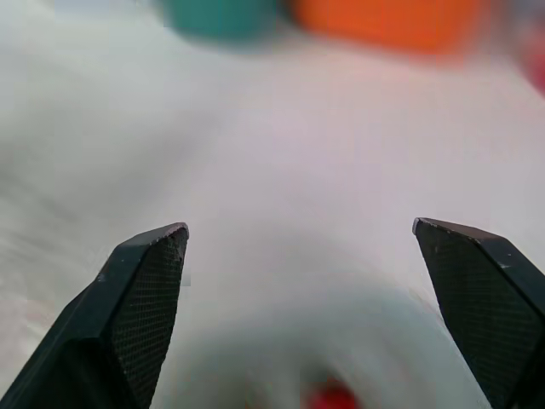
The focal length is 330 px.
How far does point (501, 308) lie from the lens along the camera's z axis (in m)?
0.064

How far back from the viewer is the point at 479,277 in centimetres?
7.1

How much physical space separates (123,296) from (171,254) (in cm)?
2.7

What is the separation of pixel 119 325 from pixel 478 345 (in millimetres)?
74

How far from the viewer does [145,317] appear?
0.225 ft

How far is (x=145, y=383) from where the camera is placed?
2.64 inches

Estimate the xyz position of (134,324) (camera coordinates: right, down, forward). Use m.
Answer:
(-0.027, 0.023, 0.064)

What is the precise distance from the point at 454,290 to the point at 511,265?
0.062 feet

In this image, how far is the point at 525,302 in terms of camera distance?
0.191ft

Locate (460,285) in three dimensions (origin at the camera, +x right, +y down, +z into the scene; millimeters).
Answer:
(44, 19, 78)

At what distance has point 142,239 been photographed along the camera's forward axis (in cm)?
8.0

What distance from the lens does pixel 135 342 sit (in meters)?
0.064

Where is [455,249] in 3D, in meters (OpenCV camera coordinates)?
(0.044, 0.011, 0.081)

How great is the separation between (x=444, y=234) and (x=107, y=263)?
0.081 meters

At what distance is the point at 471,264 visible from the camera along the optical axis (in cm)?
7.4

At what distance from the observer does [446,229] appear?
0.085 m

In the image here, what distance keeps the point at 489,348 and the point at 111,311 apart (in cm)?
7.4
